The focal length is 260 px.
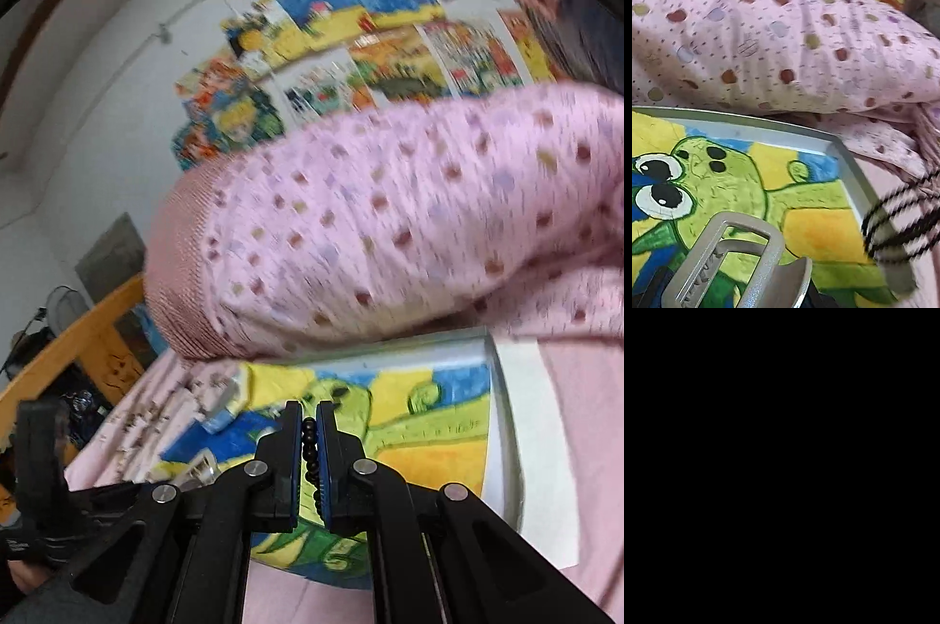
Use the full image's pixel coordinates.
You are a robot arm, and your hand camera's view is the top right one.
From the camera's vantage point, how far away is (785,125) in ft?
1.140

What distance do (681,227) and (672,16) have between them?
209 millimetres

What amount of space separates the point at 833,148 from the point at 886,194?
0.118m

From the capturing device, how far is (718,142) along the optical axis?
30.8cm

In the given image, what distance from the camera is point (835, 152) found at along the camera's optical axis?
382 millimetres

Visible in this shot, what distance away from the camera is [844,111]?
1.168 feet

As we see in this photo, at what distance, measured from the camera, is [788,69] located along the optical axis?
0.285 metres

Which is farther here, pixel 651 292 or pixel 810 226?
pixel 810 226

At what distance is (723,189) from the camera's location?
256 mm

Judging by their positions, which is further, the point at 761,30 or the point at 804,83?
the point at 804,83

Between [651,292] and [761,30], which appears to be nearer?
[651,292]

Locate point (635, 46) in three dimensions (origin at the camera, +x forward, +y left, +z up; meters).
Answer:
(0.217, 0.144, 0.120)

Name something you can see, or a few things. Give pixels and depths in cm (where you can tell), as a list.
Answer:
- green cartoon painting [685, 192]: 23.3 cm
- folded pink dotted quilt [749, 27]: 25.2 cm
- shallow white tray [854, 175]: 35.1 cm
- dark bead string [913, 226]

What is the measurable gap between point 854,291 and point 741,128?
0.229 metres

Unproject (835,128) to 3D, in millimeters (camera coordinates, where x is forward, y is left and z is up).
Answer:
(450, -88, 45)

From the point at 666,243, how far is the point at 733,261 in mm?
58

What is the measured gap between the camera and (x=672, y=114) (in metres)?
0.275

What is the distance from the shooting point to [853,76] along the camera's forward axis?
0.311 m
